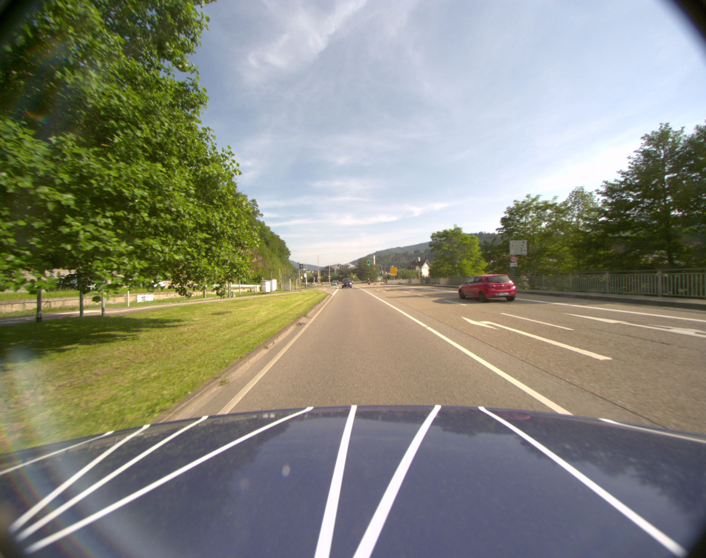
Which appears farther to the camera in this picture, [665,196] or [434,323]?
[665,196]

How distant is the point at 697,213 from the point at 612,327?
16.8 metres

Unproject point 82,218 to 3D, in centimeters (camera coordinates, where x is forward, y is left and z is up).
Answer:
(419, 459, 107)

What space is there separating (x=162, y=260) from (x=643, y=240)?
28001mm

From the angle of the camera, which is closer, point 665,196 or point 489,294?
point 489,294

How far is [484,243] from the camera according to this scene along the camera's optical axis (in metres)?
31.2

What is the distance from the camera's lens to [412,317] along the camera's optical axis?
33.6 feet

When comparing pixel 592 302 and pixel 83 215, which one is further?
pixel 592 302

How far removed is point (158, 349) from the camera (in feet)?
21.4

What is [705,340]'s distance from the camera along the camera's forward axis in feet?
17.9

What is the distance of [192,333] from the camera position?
8.46 meters

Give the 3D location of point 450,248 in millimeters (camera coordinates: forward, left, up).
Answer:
(42004, -16199, 5558)

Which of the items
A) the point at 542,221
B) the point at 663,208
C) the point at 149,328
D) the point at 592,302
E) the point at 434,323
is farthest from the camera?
the point at 542,221

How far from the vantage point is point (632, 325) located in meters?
7.12

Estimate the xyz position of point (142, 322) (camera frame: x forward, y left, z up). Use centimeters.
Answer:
(1120, 956, -182)

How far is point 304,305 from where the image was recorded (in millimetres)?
16155

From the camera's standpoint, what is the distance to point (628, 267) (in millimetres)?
16218

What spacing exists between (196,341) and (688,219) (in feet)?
88.5

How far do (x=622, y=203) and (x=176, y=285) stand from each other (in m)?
27.1

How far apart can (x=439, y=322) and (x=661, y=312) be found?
7990 millimetres

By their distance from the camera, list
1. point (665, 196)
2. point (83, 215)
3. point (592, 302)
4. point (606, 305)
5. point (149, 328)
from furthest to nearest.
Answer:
point (665, 196), point (592, 302), point (606, 305), point (149, 328), point (83, 215)

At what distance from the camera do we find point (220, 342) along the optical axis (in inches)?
276

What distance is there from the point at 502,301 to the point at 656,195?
1458cm
